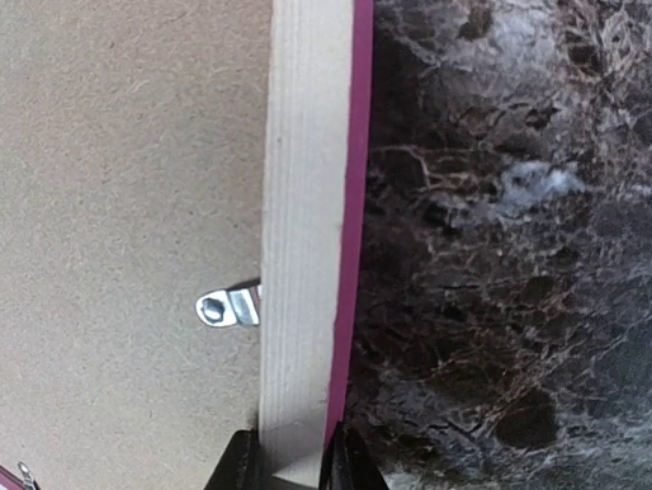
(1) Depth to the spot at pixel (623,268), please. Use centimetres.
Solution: 7.7 cm
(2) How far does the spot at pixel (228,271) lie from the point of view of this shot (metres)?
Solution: 0.090 m
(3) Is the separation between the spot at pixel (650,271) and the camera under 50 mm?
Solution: No
